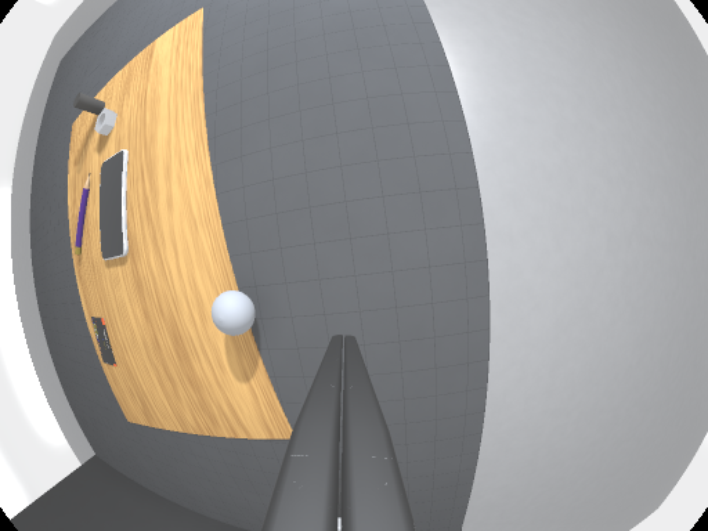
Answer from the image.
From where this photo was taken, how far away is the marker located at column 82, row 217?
27.1 centimetres
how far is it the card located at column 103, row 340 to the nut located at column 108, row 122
35.6 centimetres
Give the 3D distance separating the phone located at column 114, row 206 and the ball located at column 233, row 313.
26.2 centimetres
